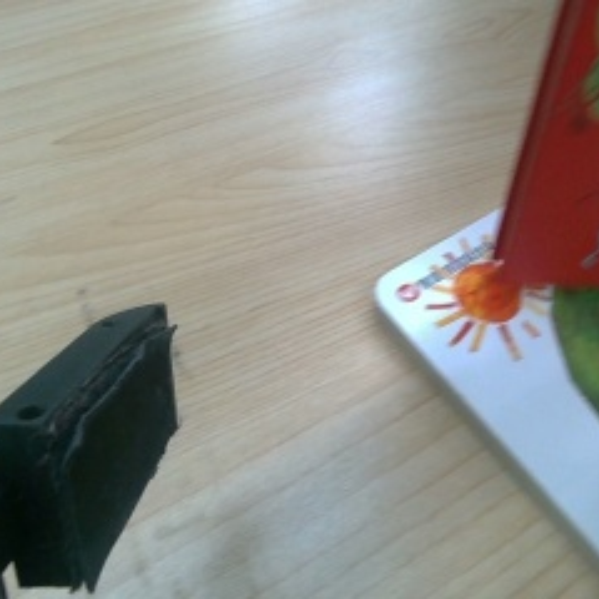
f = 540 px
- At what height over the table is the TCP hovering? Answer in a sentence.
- The tips are 5 cm up.
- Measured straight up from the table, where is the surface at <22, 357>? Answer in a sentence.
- It's 0 cm up.
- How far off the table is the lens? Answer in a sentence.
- It's 15 cm up.
